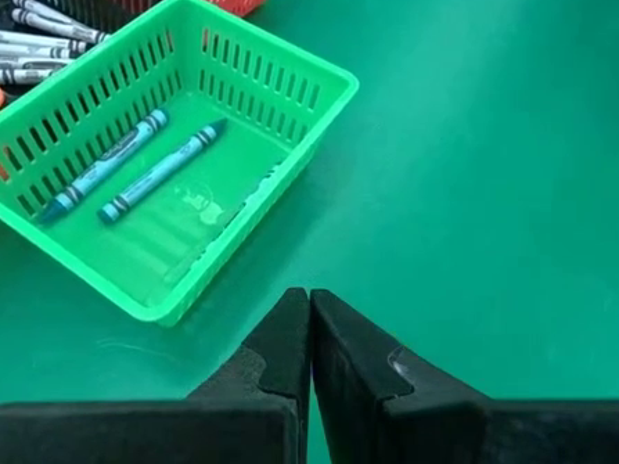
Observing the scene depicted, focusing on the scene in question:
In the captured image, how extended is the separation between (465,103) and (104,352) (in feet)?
0.900

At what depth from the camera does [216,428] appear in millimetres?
35

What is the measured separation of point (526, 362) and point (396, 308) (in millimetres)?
67

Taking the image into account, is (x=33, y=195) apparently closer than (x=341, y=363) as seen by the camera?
No

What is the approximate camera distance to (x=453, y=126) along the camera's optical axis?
0.996 feet

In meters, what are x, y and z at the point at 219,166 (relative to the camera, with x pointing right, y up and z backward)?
(-0.051, 0.036, -0.249)

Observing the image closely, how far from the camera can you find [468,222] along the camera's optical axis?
265 millimetres

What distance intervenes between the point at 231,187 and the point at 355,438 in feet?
0.619

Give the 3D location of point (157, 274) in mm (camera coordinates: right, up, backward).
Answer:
(-74, -21, -211)

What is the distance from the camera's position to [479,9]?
1.253 feet

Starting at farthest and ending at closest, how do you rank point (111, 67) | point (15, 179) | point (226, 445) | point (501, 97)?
point (501, 97) > point (111, 67) > point (15, 179) > point (226, 445)

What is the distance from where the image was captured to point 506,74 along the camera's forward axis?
0.342 meters

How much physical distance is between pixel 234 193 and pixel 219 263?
0.046m

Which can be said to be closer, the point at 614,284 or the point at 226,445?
the point at 226,445

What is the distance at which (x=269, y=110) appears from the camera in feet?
0.828

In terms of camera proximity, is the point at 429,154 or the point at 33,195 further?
the point at 429,154

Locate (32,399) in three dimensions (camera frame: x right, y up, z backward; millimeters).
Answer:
(-121, -73, -183)

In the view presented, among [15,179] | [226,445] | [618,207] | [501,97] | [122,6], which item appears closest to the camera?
[226,445]

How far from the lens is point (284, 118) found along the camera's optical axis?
0.823 feet

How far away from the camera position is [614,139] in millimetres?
325

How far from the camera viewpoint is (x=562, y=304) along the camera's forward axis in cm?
24.8

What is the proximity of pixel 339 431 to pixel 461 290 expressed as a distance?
0.179 meters

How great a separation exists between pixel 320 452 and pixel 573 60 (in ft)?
1.144
